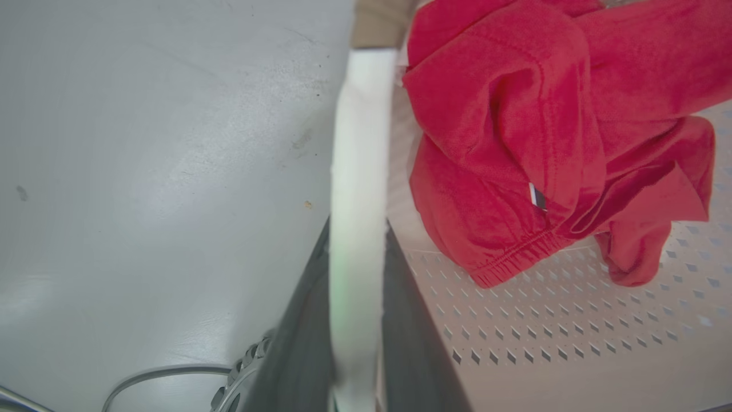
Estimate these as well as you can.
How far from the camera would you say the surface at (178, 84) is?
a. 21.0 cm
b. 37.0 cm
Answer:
a.
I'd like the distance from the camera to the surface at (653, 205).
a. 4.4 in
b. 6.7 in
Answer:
b.
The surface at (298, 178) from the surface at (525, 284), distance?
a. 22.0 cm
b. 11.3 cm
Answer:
a.
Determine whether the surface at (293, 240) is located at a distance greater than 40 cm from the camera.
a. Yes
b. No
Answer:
b.
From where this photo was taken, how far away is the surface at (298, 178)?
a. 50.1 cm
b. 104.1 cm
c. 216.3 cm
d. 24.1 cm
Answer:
d.
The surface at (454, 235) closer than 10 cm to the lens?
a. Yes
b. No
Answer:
b.
